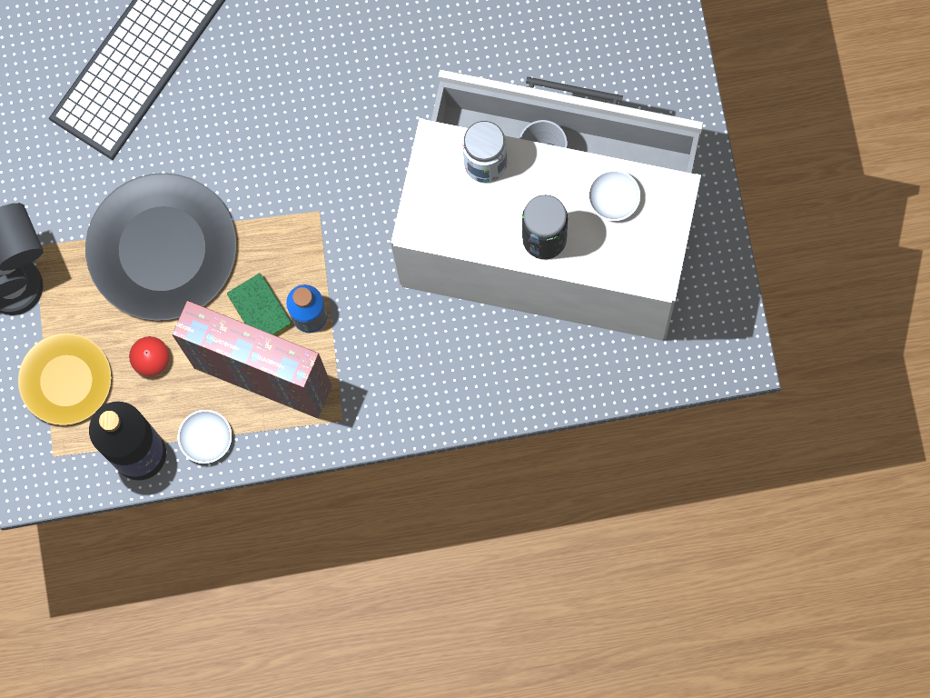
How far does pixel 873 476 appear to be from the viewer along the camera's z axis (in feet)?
15.80

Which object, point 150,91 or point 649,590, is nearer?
point 150,91

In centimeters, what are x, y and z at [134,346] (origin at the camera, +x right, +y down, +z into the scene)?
(-53.8, -0.4, 419.6)

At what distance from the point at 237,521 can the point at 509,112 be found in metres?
1.11

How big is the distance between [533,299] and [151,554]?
3.547 ft

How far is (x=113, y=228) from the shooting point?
4282 millimetres

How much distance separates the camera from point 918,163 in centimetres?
493.6

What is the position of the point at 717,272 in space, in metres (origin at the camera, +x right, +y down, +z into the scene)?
(0.418, -0.127, 4.251)

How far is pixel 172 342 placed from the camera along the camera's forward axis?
424.9 cm

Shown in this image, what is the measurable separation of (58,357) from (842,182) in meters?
1.59

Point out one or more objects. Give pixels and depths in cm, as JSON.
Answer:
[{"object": "bowl", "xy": [204, 436], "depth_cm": 421.2}, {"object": "bottle", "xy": [127, 440], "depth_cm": 395.5}]

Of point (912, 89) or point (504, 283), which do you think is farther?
point (912, 89)

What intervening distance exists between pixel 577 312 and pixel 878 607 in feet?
3.28

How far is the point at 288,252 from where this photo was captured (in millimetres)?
4275

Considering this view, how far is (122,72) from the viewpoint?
4.33m

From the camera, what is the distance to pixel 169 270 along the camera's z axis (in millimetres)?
4270

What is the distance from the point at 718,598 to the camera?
15.671 ft

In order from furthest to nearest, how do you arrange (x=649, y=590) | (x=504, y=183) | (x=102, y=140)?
(x=649, y=590) > (x=102, y=140) > (x=504, y=183)
